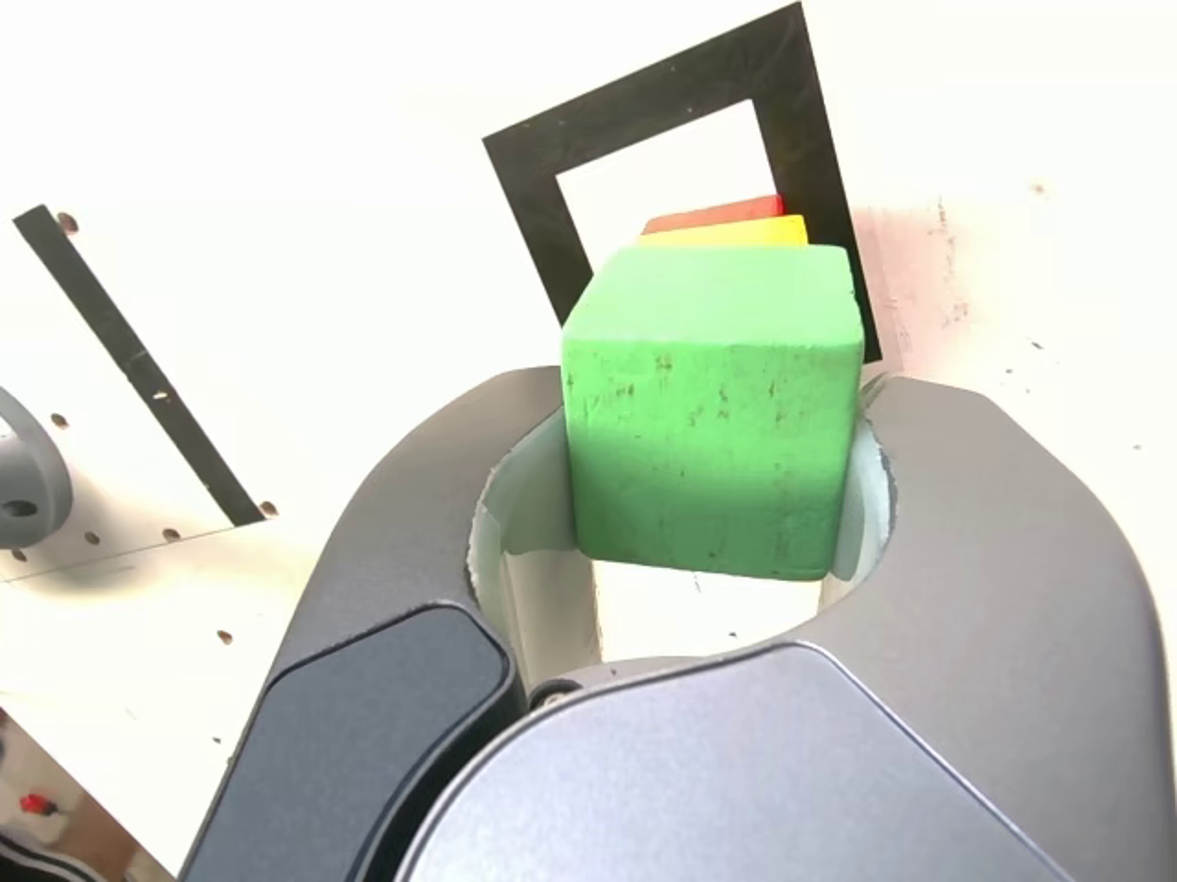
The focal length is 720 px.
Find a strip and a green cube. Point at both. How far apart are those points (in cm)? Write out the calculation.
Strip: pixel (129, 359), depth ≈ 29.7 cm
Green cube: pixel (716, 414), depth ≈ 9.4 cm
Difference across the image ≈ 20.9 cm
Depth difference = 29.7 - 9.4 = 20.3 cm
Total distance = sqrt(difference across the image^2 + depth difference^2) = sqrt(20.9^2 + 20.3^2) = 29.1 cm
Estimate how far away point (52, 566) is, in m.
0.38
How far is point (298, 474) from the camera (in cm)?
30.9
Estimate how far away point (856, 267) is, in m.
0.22
